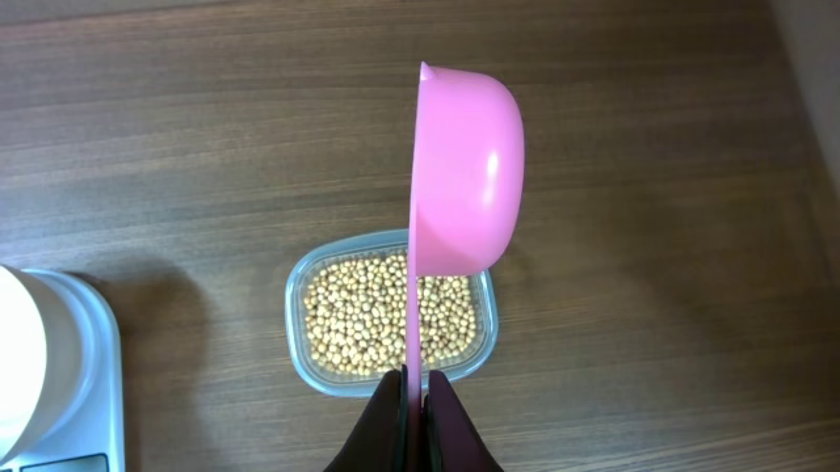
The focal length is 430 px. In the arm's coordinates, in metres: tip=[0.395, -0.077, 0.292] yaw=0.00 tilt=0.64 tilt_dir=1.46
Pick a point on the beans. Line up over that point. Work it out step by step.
Beans: pixel (374, 315)
Spot straight below the gripper: (391, 343)
Error right in the image ≈ -0.013 m
Error up in the image ≈ 0.022 m
Image right, in the arm's axes = (cos(yaw), sin(yaw)) = (cos(0.00), sin(0.00)) = (1.000, 0.000)
Image up, in the arm's axes = (-sin(yaw), cos(yaw)) = (0.000, 1.000)
Move = error right * image right + error up * image up = -0.013 * (1.000, 0.000) + 0.022 * (0.000, 1.000) = (-0.013, 0.022) m
Goal = tip + move = (0.395, -0.077) + (-0.013, 0.022) = (0.382, -0.055) m
Distance to move = sqrt((-0.013)^2 + 0.022^2) = 0.026 m
Lined up already (within 0.02 m)? 0.026 >= 0.02, so no
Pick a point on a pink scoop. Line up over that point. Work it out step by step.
Pink scoop: pixel (466, 172)
Spot straight below the gripper: (391, 343)
Error right in the image ≈ 0.014 m
Error up in the image ≈ 0.054 m
Image right, in the arm's axes = (cos(yaw), sin(yaw)) = (cos(0.00), sin(0.00)) = (1.000, 0.000)
Image up, in the arm's axes = (-sin(yaw), cos(yaw)) = (0.000, 1.000)
Move = error right * image right + error up * image up = 0.014 * (1.000, 0.000) + 0.054 * (0.000, 1.000) = (0.014, 0.054) m
Goal = tip + move = (0.395, -0.077) + (0.014, 0.054) = (0.409, -0.023) m
Distance to move = sqrt(0.014^2 + 0.054^2) = 0.056 m
Lined up already (within 0.02 m)? 0.056 >= 0.02, so no
